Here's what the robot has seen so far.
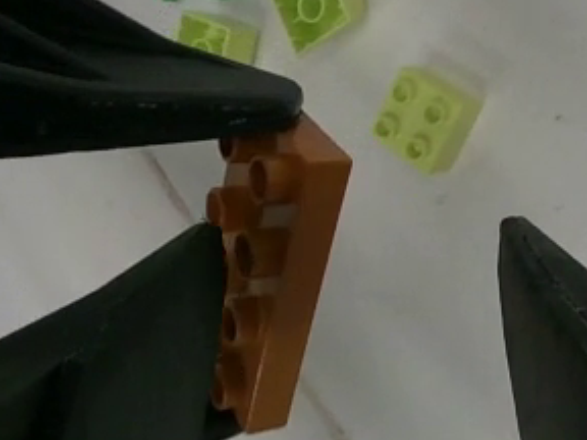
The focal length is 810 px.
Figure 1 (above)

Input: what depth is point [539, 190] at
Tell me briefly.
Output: From the lens, point [539, 190] is about 29.9 centimetres away.
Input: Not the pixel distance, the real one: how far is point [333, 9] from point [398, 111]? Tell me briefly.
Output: The 3D distance between point [333, 9] and point [398, 111] comes to 5.2 centimetres.
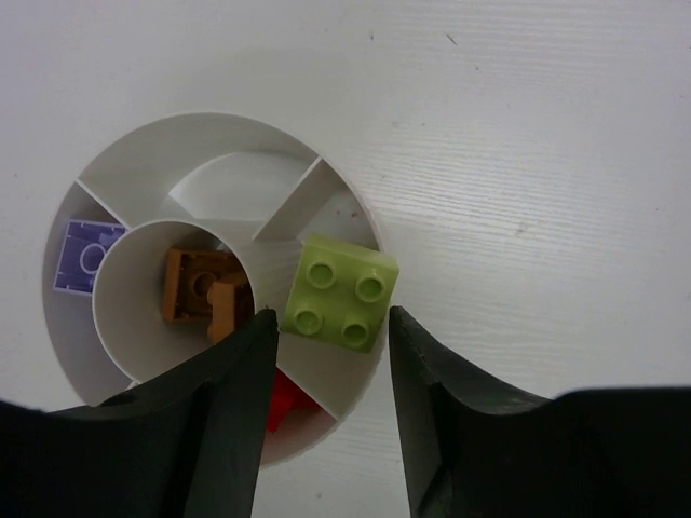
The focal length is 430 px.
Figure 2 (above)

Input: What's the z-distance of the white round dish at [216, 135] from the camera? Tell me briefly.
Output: The white round dish at [216, 135] sits 19.0 centimetres from the camera.
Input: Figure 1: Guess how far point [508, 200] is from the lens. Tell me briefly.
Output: The camera sees point [508, 200] at a depth of 30.7 centimetres.
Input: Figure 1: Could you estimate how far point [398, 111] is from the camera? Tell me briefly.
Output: The depth of point [398, 111] is 31.0 centimetres.
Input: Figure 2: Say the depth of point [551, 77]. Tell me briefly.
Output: The z-distance from the camera to point [551, 77] is 23.8 centimetres.
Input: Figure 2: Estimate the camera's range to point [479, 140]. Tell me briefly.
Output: The range from the camera to point [479, 140] is 24.4 centimetres.
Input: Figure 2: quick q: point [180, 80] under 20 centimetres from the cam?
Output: No
